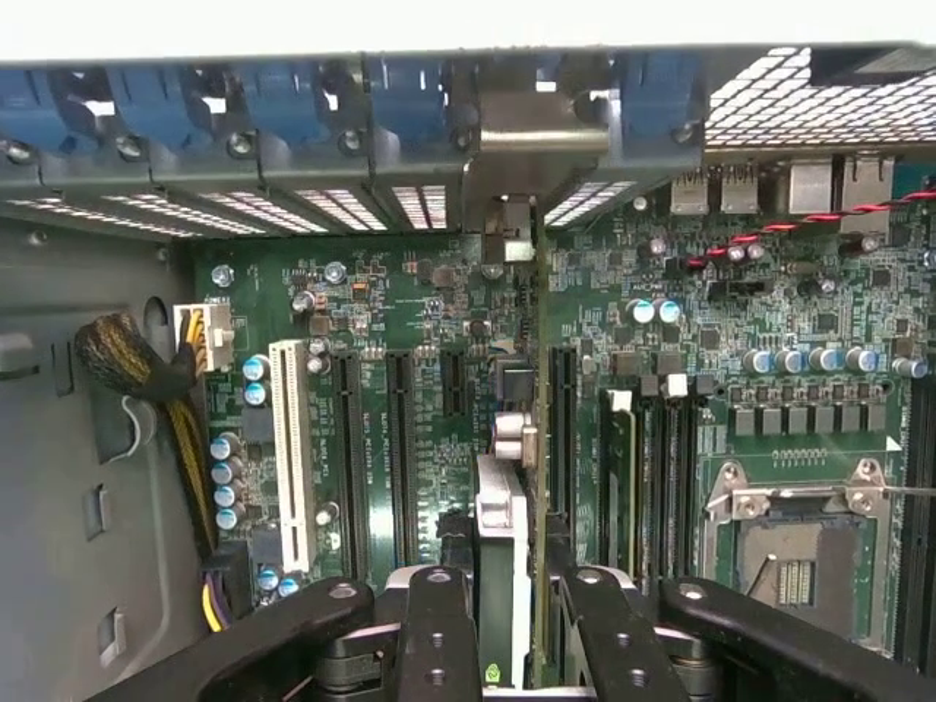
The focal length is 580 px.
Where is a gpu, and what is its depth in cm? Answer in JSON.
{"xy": [505, 505], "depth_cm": 13.0}
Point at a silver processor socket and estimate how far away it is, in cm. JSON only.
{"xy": [797, 549], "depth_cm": 22.9}
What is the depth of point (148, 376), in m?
0.153
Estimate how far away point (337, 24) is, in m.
0.064
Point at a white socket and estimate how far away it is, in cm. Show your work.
Location: (294, 455)
Opposite edges: (286, 339), (300, 570)
Size in pixels = √((300 − 286)² + (570 − 339)²) = 231 px
Actual size ≈ 8.6 cm
Depth = focal length × actual size ÷ size in pixels = 580 × 8.6 ÷ 231 = 21.6 cm
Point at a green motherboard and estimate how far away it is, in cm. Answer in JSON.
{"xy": [426, 313], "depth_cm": 21.8}
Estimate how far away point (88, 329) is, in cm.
15.1
